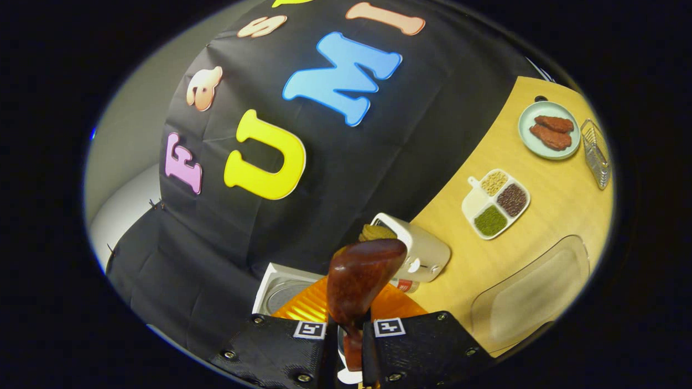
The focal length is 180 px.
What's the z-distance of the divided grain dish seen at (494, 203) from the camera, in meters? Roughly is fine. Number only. 0.31
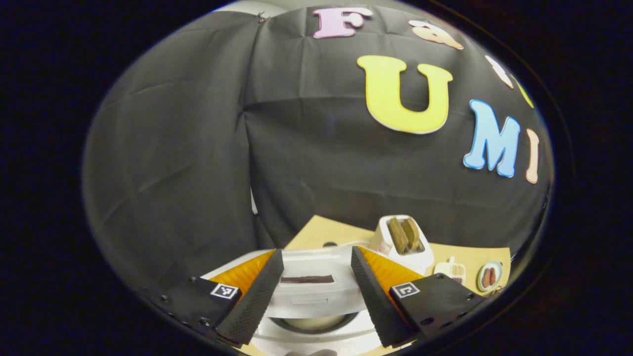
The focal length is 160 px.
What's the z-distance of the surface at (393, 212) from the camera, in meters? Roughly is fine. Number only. 0.51
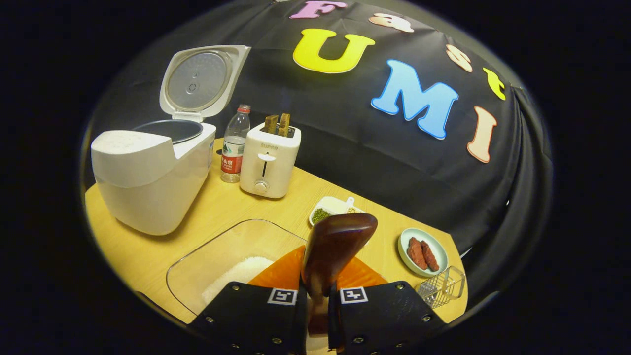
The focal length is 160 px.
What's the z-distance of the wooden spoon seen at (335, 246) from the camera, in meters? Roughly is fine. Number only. 0.06
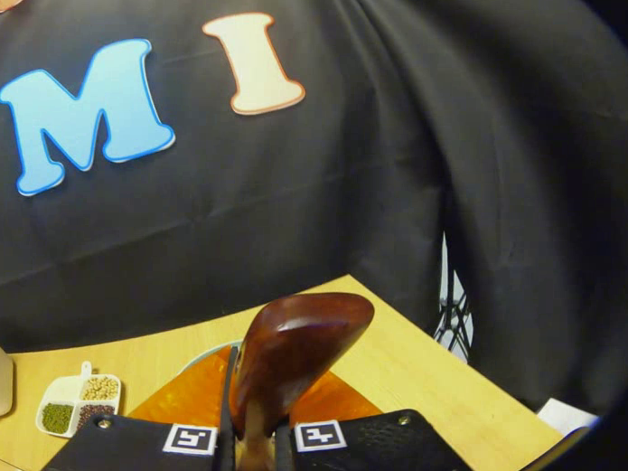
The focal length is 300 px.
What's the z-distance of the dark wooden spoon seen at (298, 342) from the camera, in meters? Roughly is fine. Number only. 0.06
